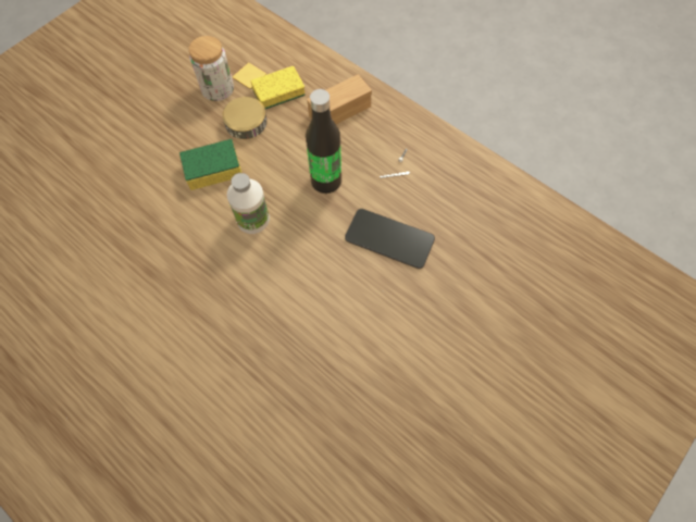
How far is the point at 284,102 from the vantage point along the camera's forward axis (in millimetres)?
1137

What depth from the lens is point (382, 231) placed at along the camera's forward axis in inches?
39.38

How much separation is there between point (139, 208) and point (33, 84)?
1.345ft

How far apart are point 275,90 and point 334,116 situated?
0.136m

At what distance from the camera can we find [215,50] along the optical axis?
1046 millimetres

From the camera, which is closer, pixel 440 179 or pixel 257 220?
pixel 257 220

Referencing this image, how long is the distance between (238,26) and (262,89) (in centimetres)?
22.3

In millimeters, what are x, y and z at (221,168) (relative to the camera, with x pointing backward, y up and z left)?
(-1025, 173, 235)

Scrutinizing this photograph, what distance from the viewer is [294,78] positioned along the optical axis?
44.43 inches

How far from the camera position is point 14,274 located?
0.978m

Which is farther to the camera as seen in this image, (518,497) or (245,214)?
(245,214)

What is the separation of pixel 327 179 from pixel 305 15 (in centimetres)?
156.2

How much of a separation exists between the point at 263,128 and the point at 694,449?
146.3cm

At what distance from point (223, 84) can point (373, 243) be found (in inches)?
17.74

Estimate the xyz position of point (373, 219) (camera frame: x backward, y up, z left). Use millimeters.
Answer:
(-1011, 77, -47)

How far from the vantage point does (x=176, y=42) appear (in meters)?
1.213

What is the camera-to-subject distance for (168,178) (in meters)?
1.062

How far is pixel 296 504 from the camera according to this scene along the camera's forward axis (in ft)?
2.677

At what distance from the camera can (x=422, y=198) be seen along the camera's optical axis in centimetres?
103.9

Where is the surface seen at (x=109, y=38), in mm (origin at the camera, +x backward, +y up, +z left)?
(-1220, 492, 528)
